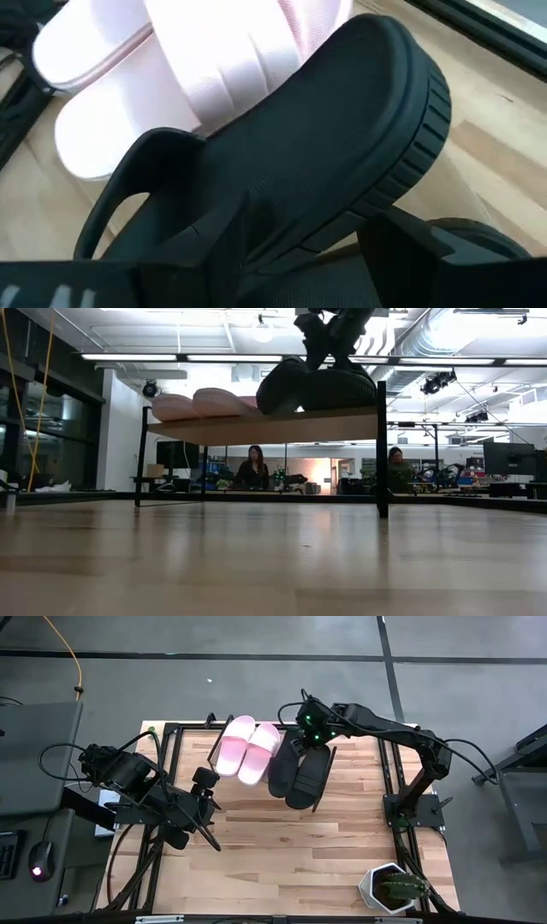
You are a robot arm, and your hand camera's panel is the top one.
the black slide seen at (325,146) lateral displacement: Right: 6 millimetres
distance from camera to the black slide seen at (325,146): 99 millimetres
